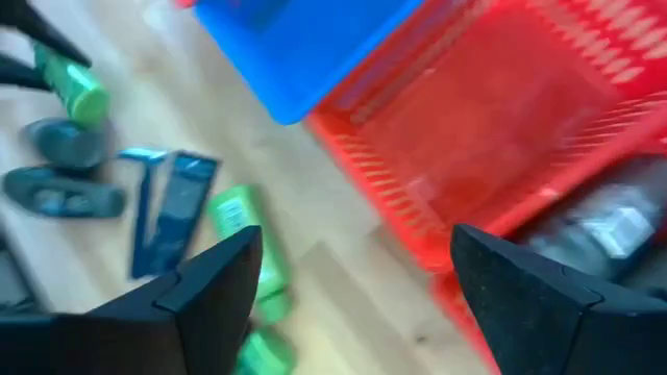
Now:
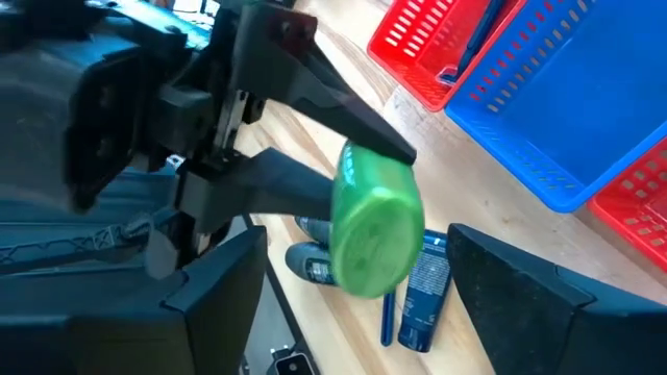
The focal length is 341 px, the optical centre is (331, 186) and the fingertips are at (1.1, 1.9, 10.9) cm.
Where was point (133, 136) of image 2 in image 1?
out of view
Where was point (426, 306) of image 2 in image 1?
[176, 231]
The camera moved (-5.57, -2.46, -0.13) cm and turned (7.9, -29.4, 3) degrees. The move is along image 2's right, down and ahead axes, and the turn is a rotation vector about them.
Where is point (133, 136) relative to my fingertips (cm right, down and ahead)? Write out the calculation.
Same point in image 1: out of view, so can't triangulate
Depth by eye ≈ 12.7 cm
Right of the camera = (x - centre x) * depth / focal length = (133 - 331) * 12.7 / 341 = -7.4 cm
Down from the camera = (y - centre y) * depth / focal length = (136 - 186) * 12.7 / 341 = -1.9 cm
Offset = (right, down, depth) - fingertips = (-7.4, -1.9, 12.7) - (1.1, 1.9, 10.9) = (-8.5, -3.8, 1.8) cm
Between the fingers? no
